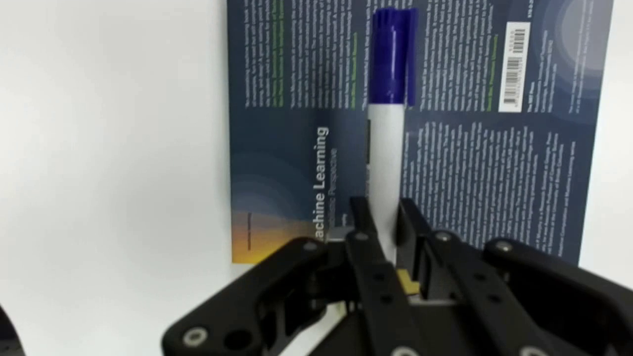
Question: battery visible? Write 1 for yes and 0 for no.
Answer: 0

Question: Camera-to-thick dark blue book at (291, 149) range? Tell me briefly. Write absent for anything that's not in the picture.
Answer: Close to 233mm.

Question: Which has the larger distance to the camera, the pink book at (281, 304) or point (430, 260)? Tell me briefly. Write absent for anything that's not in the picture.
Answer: absent

